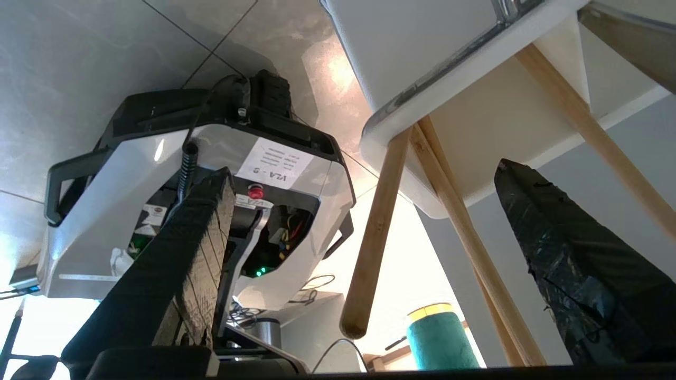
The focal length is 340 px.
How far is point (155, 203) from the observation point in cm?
63.8

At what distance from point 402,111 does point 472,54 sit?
28mm

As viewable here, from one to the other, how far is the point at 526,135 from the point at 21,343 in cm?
167.6

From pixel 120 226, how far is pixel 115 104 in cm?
25.6

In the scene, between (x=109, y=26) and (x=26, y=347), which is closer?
(x=109, y=26)

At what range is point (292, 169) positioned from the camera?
0.587m

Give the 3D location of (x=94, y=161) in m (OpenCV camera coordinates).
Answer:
(-0.382, -0.052, 0.540)

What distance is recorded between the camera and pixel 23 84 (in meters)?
0.635

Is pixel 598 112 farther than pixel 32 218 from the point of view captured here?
No

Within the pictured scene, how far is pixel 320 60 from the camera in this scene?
678 mm

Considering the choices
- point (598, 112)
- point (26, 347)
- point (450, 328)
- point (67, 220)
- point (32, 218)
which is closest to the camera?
point (598, 112)

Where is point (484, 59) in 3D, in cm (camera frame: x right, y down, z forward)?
(4.6, -4.2, 10.7)

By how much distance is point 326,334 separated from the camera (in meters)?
1.633

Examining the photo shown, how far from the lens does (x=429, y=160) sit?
0.537 feet

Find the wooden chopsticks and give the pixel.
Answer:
(369,248)

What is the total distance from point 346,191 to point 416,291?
1.351 m

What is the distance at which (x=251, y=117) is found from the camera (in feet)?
1.754

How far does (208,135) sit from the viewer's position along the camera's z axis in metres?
0.504

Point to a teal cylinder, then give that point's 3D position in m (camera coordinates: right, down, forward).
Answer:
(438, 338), at (0.594, 0.839, 2.001)
